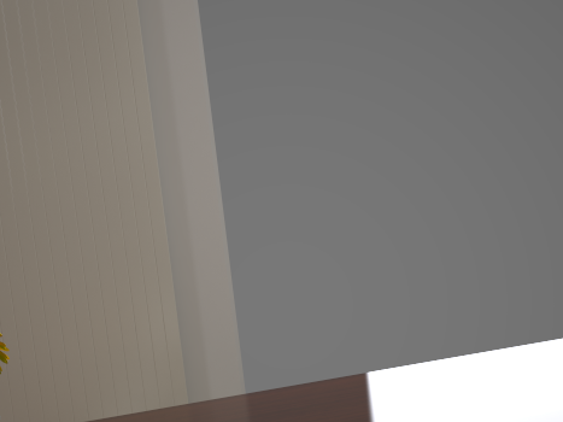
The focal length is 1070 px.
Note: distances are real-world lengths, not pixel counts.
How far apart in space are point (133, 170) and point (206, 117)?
34 cm

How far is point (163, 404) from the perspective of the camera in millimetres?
3860

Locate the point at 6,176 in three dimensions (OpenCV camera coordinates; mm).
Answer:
(-947, -119, 3677)

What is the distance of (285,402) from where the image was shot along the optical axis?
4.42 ft

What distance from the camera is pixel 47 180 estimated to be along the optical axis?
3707 mm

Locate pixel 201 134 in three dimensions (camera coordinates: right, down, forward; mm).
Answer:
(-289, -279, 3870)

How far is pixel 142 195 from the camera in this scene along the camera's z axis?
3.78 metres

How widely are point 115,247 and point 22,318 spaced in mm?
402

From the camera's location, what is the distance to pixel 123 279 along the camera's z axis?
12.4ft

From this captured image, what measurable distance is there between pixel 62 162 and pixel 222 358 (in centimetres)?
93

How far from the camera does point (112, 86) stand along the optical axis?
3721 millimetres

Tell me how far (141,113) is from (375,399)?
2.58 metres

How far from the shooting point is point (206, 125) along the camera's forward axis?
12.7ft

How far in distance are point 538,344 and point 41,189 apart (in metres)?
2.54

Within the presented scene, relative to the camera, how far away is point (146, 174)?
3.77 meters

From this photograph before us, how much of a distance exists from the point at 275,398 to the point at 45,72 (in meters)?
2.55

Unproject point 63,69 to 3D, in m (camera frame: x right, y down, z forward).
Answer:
(-0.76, -0.49, 3.68)

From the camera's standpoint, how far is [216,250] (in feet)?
12.9
